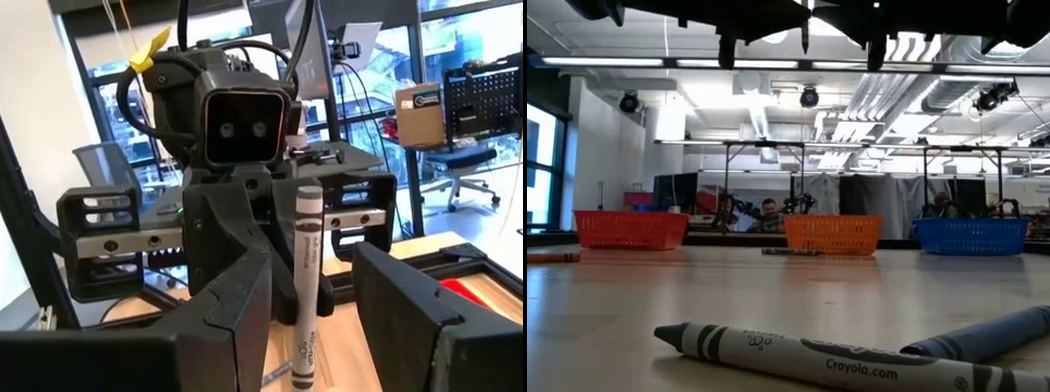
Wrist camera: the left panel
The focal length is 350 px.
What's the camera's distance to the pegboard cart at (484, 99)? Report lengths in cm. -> approx. 195.6 centimeters
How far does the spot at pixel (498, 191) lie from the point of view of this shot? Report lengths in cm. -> approx. 307.7 centimeters
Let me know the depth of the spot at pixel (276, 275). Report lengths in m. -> approx. 0.131 meters
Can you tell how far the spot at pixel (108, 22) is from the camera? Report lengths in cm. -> approx. 328.9 centimeters
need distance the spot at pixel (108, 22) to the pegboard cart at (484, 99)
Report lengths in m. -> approx. 3.170 meters
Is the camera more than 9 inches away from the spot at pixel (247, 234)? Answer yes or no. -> no
